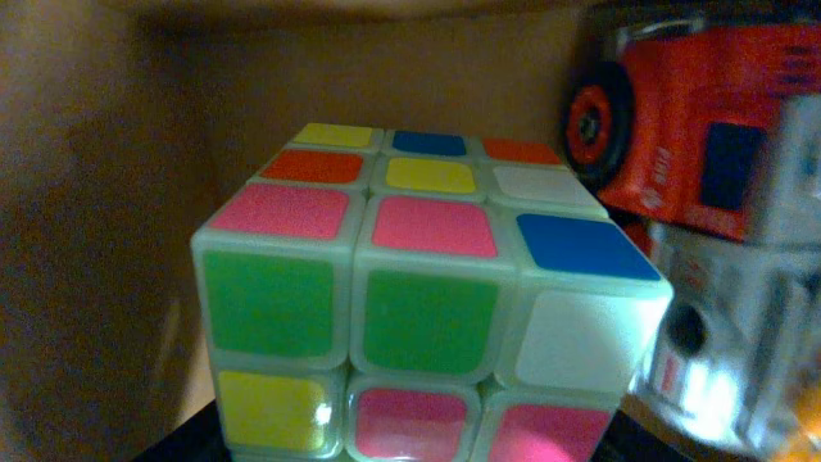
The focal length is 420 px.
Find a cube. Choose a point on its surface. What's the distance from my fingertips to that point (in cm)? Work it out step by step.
Where the fingertips would meet: at (409, 379), depth: about 9.5 cm
Cube: at (434, 270), depth: about 4.7 cm
Forward = object depth - fingertip depth = 4.7 - 9.5 = -4.8 cm
Right of the fingertips: about 0.3 cm
Down from the fingertips: about -2.9 cm
Straight-line distance = sqrt(forward^2 + right^2 + down^2) = sqrt((-4.8)^2 + 0.3^2 + (-2.9)^2) = 5.6 cm
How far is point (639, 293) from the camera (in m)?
0.047
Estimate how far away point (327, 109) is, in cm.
12.8
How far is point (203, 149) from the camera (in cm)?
12.5
